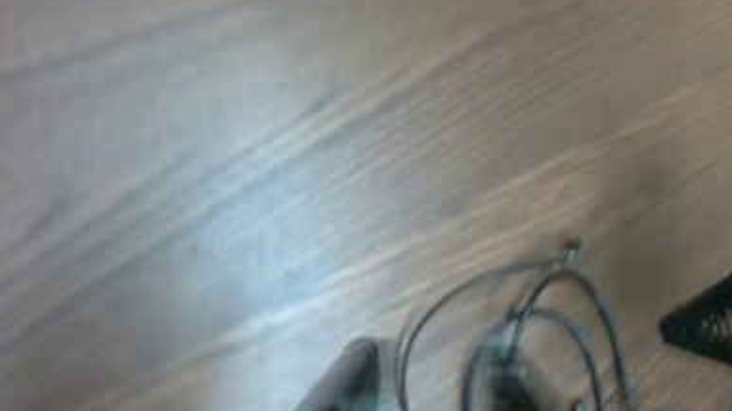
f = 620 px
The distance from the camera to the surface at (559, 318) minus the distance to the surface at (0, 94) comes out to 3.0 inches.
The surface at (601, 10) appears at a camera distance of 21.5 inches.
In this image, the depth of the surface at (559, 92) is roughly 20.5 inches.
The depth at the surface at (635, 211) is 20.6 inches.
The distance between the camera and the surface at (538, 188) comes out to 19.7 inches.
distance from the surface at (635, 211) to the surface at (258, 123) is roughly 12.8 inches
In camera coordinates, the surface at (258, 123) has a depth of 17.8 inches.
